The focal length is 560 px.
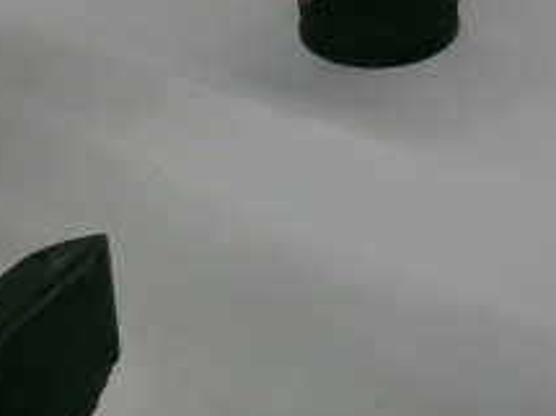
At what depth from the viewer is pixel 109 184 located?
0.234m

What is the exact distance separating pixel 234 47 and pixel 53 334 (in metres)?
0.244

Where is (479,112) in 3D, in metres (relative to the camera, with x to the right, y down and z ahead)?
(0.087, -0.041, 0.235)

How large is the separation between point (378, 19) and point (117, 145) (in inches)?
5.07

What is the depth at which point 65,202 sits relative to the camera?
0.754 ft

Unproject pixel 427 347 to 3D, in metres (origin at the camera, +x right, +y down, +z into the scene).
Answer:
(0.045, 0.042, 0.164)

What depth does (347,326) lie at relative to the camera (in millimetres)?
173

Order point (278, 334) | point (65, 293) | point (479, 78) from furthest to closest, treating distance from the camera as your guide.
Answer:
point (479, 78) > point (278, 334) > point (65, 293)

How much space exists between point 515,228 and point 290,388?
0.096 metres

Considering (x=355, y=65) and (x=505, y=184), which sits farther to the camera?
(x=355, y=65)

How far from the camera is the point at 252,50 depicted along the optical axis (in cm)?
29.4

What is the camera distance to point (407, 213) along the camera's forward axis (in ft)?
0.662

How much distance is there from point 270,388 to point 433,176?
103mm

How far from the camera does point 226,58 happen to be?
0.291 metres

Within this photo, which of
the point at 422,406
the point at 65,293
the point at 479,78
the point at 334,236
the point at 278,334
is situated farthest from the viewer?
the point at 479,78

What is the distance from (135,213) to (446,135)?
128 mm

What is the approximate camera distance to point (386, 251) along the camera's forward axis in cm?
19.1

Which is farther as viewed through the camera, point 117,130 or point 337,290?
point 117,130

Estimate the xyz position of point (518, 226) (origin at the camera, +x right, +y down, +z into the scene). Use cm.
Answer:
(8.4, 0.6, 19.0)

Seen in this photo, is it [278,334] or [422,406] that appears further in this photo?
[278,334]

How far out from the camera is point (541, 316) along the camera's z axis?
16.5cm

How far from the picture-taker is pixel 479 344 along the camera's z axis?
162 millimetres

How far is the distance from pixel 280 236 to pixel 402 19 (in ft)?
0.399
